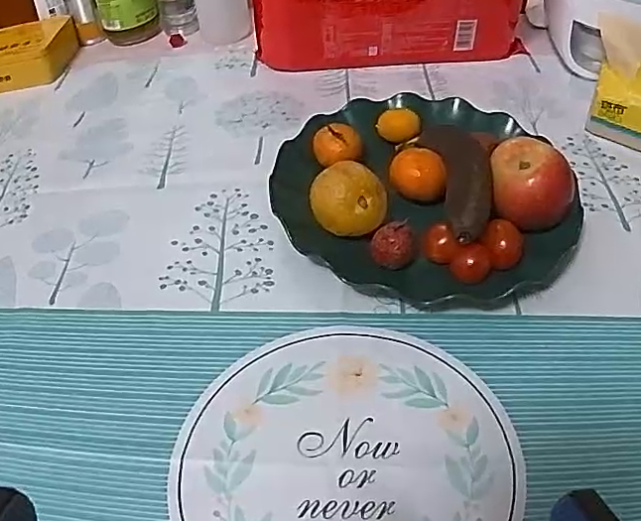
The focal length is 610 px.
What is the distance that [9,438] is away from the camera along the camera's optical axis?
34.4 centimetres

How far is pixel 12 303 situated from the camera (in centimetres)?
42.3

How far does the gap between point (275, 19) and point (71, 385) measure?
0.401m

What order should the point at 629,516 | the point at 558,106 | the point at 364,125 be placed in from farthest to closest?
the point at 558,106 > the point at 364,125 > the point at 629,516

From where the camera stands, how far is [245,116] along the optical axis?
57.6cm

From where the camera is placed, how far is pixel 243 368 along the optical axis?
0.378m

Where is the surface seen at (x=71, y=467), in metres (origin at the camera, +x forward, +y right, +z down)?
(0.331, -0.150, 0.123)

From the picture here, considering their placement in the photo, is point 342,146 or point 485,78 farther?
point 485,78

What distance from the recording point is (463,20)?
59.3cm

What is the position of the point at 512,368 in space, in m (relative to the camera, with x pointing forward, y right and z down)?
(0.372, 0.123, 0.067)

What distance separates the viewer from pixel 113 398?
1.198 feet

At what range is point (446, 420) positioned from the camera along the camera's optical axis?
13.72 inches

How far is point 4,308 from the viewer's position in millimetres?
420

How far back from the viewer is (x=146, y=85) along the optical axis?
0.632m

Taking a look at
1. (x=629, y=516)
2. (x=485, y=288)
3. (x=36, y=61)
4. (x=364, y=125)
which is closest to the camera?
(x=629, y=516)

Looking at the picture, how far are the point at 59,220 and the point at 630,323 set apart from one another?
45.7 centimetres

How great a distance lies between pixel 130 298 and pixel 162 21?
44.1 centimetres

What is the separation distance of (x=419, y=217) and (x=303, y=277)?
3.93 inches

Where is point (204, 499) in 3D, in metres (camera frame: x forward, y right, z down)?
(0.318, -0.064, 0.133)

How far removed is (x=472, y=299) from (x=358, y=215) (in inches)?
3.83

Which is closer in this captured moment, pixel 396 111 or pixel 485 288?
pixel 485 288

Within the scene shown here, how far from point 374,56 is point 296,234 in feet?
0.946

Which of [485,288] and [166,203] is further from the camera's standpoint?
[166,203]
